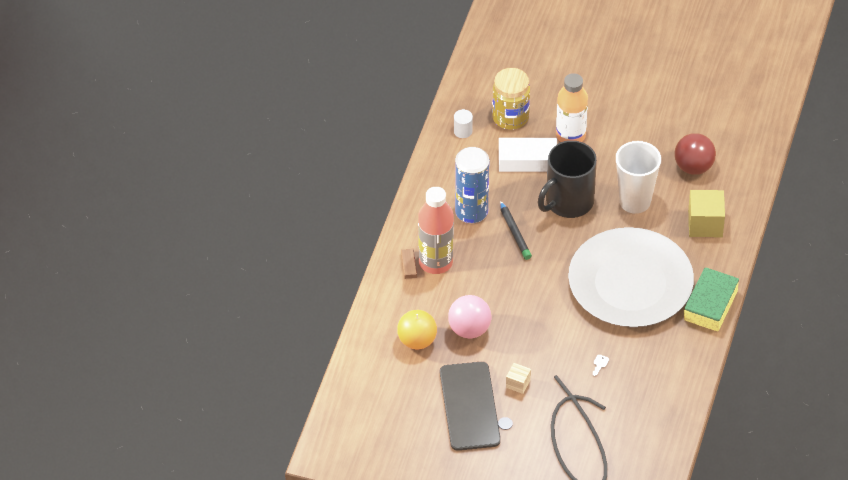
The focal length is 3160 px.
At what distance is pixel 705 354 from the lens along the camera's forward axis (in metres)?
4.870

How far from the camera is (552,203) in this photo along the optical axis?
5.020m

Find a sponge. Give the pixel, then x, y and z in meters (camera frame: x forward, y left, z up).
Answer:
(711, 299), at (4.895, -0.446, -0.092)

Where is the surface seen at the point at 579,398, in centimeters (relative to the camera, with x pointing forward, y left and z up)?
(481.4, -23.7, -24.2)

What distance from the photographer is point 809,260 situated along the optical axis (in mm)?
6167

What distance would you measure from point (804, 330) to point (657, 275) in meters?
1.165

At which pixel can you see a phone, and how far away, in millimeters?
[470,406], 4800 millimeters

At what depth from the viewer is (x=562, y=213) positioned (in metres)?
5.033

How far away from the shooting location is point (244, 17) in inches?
258.67

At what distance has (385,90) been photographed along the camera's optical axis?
6444mm

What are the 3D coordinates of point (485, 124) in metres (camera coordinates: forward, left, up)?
(5.161, -0.101, 0.189)

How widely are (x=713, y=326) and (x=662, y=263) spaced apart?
0.147 metres

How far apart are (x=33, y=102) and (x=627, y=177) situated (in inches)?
72.74

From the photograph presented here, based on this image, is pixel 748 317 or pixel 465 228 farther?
pixel 748 317

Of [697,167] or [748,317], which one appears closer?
[697,167]

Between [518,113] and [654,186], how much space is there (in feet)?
0.873

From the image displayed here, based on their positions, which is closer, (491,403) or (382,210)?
(491,403)

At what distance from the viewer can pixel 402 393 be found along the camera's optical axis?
4.826 meters

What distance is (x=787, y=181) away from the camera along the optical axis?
629.1 cm
